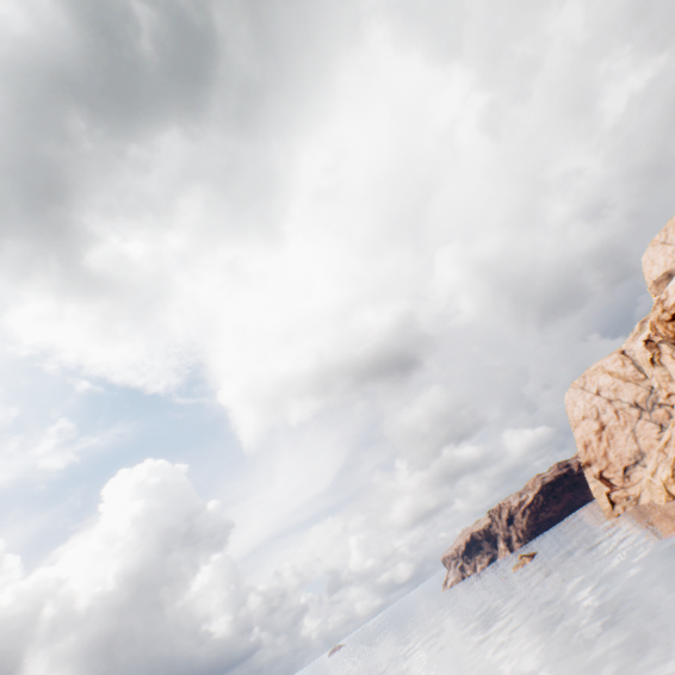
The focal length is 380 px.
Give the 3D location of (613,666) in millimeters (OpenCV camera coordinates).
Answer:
(21689, 26030, 31105)

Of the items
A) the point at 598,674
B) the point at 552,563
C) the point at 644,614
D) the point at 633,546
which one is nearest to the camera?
the point at 598,674

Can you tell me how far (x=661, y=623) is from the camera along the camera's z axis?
32575 mm

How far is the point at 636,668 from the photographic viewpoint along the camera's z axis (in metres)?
28.9

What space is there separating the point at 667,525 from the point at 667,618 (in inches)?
1186

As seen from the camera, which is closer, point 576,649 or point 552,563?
point 576,649

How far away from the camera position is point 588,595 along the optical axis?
49.7 m

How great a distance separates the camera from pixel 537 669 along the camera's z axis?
39.1 m

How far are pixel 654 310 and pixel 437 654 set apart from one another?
75560 millimetres

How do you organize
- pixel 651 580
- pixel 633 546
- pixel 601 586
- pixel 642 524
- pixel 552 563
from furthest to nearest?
pixel 552 563 → pixel 642 524 → pixel 633 546 → pixel 601 586 → pixel 651 580

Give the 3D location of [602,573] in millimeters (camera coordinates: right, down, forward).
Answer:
(36332, 32546, 54248)

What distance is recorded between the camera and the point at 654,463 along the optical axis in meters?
71.3

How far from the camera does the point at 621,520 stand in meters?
77.1

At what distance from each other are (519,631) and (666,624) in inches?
1111

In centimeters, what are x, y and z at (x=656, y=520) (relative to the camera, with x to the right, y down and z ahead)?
(4931, 2854, 6163)

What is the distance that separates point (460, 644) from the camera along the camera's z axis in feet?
222

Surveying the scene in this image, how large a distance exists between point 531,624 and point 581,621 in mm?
13100

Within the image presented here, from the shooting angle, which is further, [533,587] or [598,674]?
[533,587]

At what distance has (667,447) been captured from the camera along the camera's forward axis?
70.8 meters

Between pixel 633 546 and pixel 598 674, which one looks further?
pixel 633 546

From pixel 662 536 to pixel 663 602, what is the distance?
2230cm

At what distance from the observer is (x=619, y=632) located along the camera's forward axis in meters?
35.5

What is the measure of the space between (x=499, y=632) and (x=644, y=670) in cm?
3845
